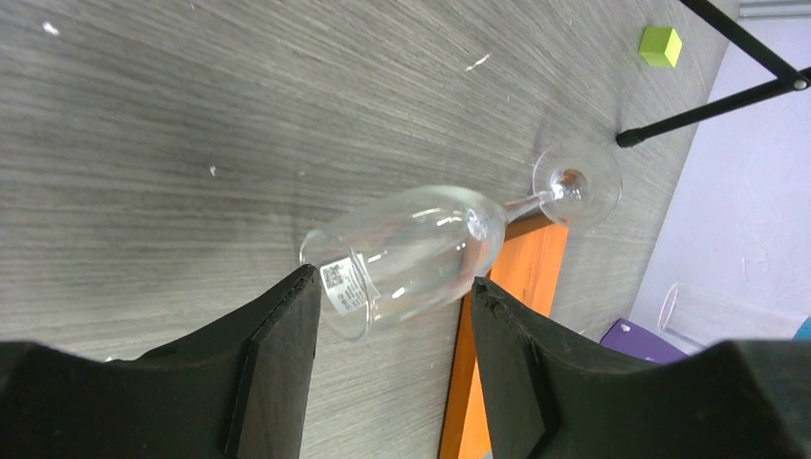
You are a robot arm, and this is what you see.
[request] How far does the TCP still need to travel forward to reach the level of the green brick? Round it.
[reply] Approximately 31 centimetres
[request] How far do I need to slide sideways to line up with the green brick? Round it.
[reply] Right 25 centimetres
